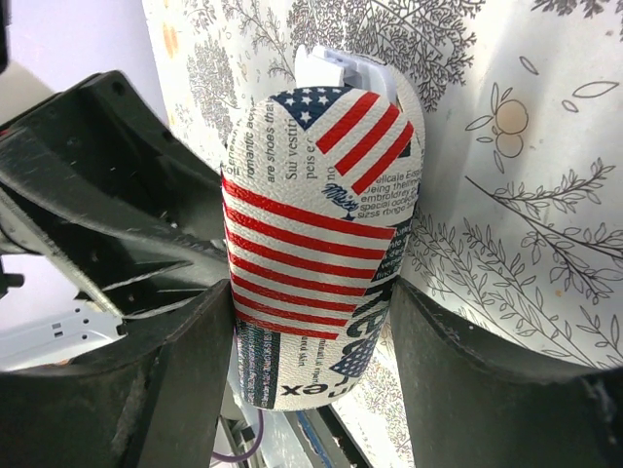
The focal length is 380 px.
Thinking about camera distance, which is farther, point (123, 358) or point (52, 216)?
point (52, 216)

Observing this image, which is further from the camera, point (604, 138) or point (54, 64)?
point (54, 64)

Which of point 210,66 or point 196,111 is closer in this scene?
point 210,66

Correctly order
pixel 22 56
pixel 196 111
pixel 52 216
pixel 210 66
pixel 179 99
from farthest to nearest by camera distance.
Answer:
pixel 22 56, pixel 179 99, pixel 196 111, pixel 210 66, pixel 52 216

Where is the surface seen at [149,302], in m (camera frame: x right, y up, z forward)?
(-0.088, -0.034, 0.202)

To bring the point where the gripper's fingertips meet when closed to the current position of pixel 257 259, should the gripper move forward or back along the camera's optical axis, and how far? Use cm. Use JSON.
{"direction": "back", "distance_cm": 3.4}

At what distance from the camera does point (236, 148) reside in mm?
98

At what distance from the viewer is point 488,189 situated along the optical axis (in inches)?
4.84

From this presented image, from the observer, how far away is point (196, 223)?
226 millimetres

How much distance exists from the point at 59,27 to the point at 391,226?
2.176 feet

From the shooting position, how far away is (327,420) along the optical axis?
1.161ft

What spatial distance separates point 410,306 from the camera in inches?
4.49

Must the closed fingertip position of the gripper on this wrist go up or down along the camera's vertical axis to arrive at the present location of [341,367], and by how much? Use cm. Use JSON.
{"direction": "down", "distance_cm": 3.0}

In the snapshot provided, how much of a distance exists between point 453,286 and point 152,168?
0.163 metres

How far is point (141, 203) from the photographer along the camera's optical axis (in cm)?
21.6

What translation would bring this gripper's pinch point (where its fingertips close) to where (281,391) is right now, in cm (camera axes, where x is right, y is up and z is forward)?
(-1.2, -4.3, 0.5)

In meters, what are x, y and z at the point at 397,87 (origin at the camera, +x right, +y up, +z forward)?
(0.026, 0.048, 0.120)

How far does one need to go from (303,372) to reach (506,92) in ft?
0.384

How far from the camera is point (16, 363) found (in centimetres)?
40.6

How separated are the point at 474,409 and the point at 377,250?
0.057 metres

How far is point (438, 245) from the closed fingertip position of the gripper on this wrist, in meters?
0.053

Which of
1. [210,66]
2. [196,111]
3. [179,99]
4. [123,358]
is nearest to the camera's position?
[123,358]

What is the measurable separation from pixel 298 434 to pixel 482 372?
0.446 m

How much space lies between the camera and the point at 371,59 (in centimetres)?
13.8

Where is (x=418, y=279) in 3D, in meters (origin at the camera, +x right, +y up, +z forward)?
(0.046, -0.018, 0.169)

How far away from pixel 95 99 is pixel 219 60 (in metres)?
0.150

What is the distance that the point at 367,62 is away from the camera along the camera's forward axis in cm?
11.9
